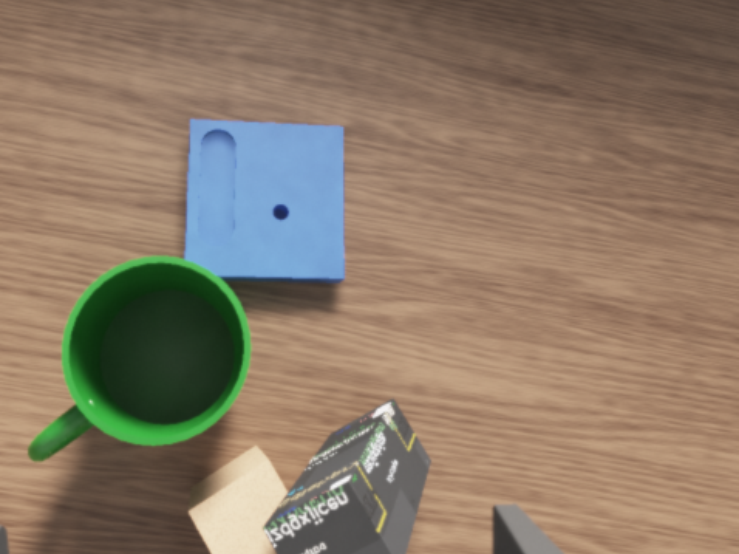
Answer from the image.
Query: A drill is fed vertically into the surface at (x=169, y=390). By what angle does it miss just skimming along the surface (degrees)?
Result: 90
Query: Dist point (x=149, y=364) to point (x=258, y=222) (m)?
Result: 0.103
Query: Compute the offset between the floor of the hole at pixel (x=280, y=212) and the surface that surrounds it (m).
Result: 0.013
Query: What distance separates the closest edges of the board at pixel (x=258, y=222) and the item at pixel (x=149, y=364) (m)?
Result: 0.004
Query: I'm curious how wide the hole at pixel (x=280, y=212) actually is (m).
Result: 0.010
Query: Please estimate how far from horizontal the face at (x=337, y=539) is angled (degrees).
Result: 26
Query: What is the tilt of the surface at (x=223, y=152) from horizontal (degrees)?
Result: 0
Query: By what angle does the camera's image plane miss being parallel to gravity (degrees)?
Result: 75
